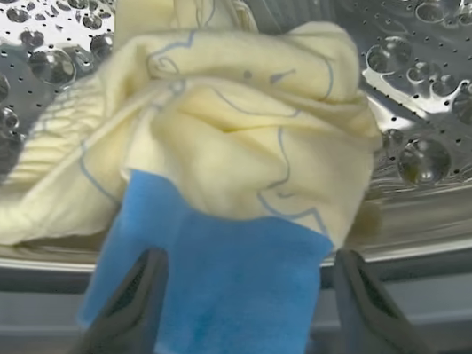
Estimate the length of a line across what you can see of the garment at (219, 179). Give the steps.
Actual span ≈ 10.7 cm
Endpoints: (56, 99), (345, 242)
Apparent span = sqrt((345 - 56)^2 + (242 - 99)^2) = 322 px
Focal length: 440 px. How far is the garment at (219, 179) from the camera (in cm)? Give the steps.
Depth = focal length * actual span / apparent span = 440 * 10.7 / 322 = 14.6 cm
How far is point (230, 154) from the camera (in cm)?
13.1
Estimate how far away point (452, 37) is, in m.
0.225
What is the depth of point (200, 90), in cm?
13.3
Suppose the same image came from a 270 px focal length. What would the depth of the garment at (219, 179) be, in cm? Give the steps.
Depth = focal length * actual span / apparent span = 270 * 10.7 / 322 = 9.0 cm
